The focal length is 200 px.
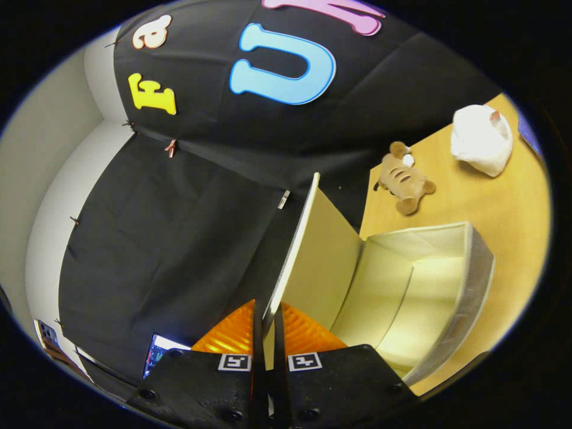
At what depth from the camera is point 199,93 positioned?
0.599 m

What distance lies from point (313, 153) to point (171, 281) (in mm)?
934

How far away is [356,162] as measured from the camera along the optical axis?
79.1 cm

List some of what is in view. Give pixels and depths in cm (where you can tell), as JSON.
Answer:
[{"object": "table", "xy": [502, 250]}, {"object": "storage box", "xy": [419, 298]}, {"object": "plush toy", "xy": [404, 178], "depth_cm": 43.3}]

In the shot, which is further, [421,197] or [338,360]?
[421,197]

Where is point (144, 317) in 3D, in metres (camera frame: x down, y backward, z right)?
(0.573, -0.635, -0.680)

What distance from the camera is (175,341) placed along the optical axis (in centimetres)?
63.4

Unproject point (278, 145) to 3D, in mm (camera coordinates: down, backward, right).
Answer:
(-358, -829, -29)

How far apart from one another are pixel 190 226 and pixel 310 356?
0.927 meters

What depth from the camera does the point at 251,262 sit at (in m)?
0.870

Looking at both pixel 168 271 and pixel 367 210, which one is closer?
pixel 367 210

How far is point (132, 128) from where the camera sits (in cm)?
95.9

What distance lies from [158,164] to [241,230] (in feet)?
2.250

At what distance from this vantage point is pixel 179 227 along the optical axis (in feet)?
2.779

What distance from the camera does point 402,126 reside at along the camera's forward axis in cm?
50.0

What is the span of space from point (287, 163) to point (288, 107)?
360 mm

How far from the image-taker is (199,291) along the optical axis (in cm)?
76.8
